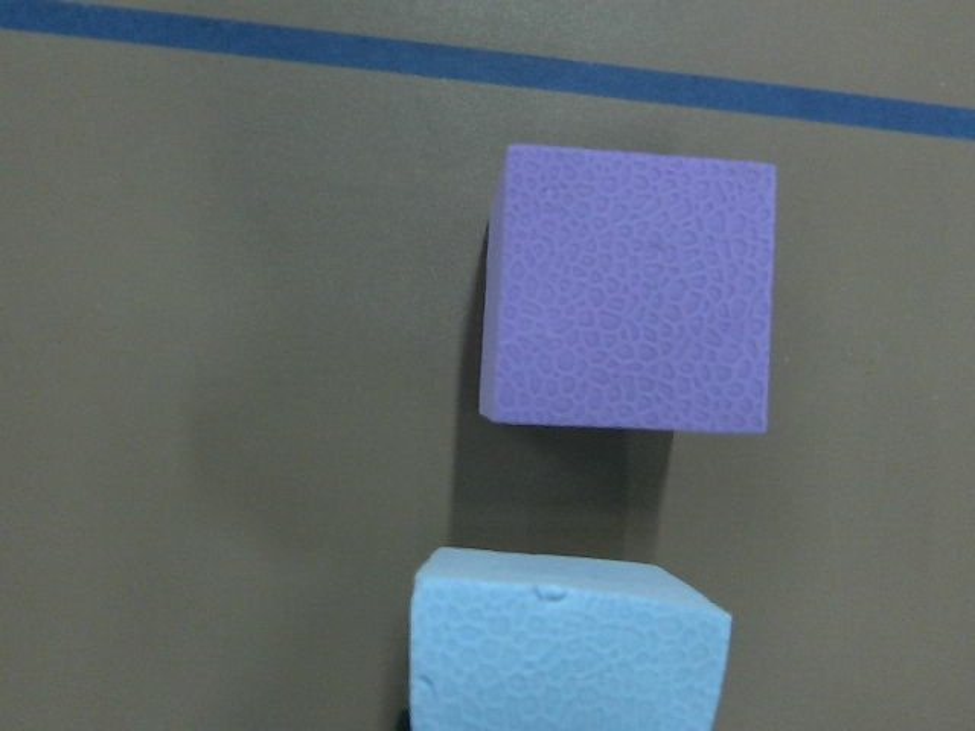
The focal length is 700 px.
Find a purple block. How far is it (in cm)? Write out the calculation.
Pixel: (628, 305)
Edges: (622, 426), (635, 154)
Span in the image = sqrt((635 - 622)^2 + (426 - 154)^2) = 272 px
Real span ≈ 6.0 cm
Distance from the camera = focal length * real span / span in the image = 700 * 6.0 / 272 = 15.4 cm
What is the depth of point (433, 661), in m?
0.138
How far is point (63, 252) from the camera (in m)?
0.204
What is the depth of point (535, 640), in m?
0.138
